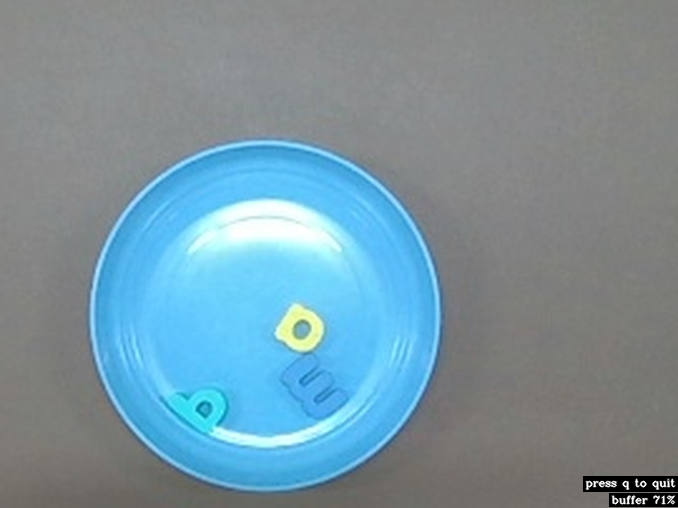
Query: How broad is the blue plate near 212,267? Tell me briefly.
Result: About 0.199 m.
